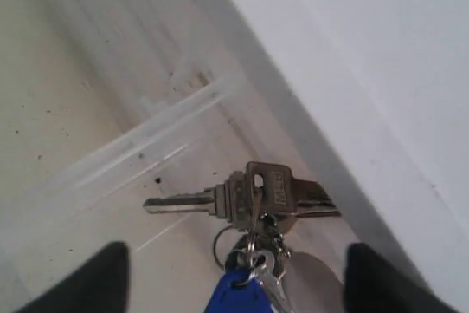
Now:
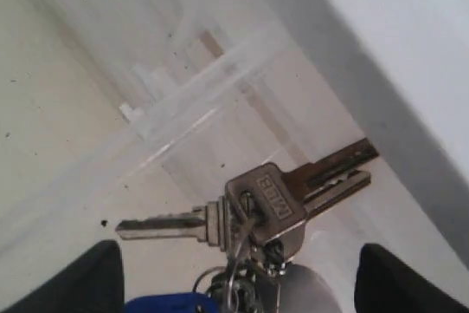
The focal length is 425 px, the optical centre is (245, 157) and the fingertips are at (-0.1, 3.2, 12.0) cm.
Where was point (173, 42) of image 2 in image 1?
[173, 78]
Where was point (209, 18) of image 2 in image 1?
[204, 61]
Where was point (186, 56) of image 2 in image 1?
[183, 91]
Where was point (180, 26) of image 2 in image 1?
[179, 65]
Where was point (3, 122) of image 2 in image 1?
[36, 145]
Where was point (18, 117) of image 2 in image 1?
[49, 141]
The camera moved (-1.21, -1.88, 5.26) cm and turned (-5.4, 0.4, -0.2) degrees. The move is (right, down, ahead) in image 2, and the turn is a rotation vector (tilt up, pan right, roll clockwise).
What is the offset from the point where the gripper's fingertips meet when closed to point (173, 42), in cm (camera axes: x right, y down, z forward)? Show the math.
Match in image 1: (173, 78)
Lens distortion: small
With the camera's turn undone = (173, 78) rotated by (5.4, -0.4, 0.2) degrees = (169, 35)
Shift in y = 35 − 42 = -7 px, too small to triangulate
Estimated depth ≈ 30.2 cm
Right of the camera = (x − centre x) × depth / focal length = (173 − 245) × 30.2 / 425 = -5.1 cm
Down from the camera = (y − centre y) × depth / focal length = (42 − 157) × 30.2 / 425 = -8.2 cm
Offset = (right, down, depth) − fingertips = (-5.1, -8.2, 30.2) − (-0.1, 3.2, 12.0) = (-5.0, -11.4, 18.2) cm
Between the fingers? no
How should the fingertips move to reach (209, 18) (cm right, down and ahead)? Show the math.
Match in image 1: (204, 61)
Lens distortion: small
With the camera's turn undone = (204, 61) rotated by (5.4, -0.4, 0.2) degrees = (200, 18)
Shift in x = 200 − 209 = -9 px, too small to triangulate
Estimated depth ≈ 31.3 cm
Right of the camera = (x − centre x) × depth / focal length = (209 − 245) × 31.3 / 425 = -2.7 cm
Down from the camera = (y − centre y) × depth / focal length = (18 − 157) × 31.3 / 425 = -10.2 cm
Offset = (right, down, depth) − fingertips = (-2.7, -10.2, 31.3) − (-0.1, 3.2, 12.0) = (-2.6, -13.4, 19.3) cm
Between the fingers? no
